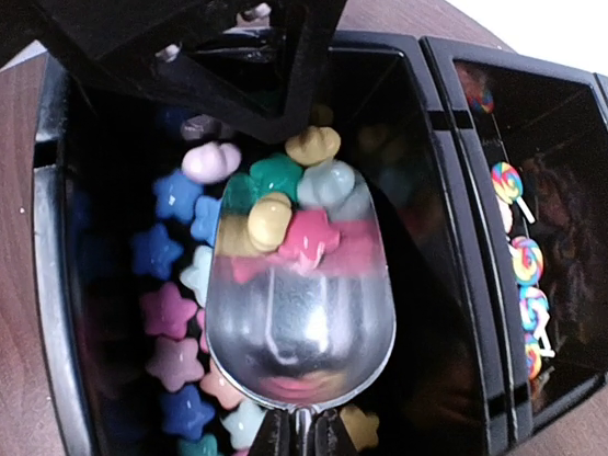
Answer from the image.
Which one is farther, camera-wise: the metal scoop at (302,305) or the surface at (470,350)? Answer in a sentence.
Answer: It would be the metal scoop at (302,305).
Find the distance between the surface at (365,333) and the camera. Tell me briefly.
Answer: 115 millimeters or so.
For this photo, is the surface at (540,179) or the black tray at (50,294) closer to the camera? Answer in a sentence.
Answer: It's the black tray at (50,294).
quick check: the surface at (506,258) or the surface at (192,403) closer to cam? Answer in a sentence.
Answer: That would be the surface at (506,258).
